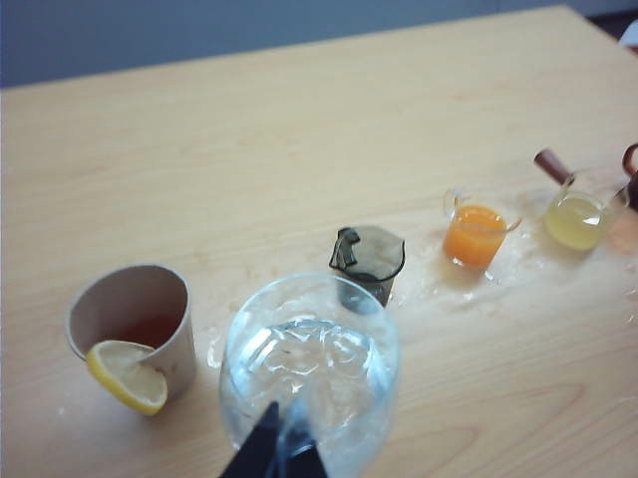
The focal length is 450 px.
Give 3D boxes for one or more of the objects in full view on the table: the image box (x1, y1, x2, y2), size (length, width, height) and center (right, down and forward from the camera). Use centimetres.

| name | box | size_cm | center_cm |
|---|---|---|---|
| orange juice glass pitcher | [443, 188, 521, 269] | [11.2, 7.9, 5.2] | [15.8, -2.9, 45.3] |

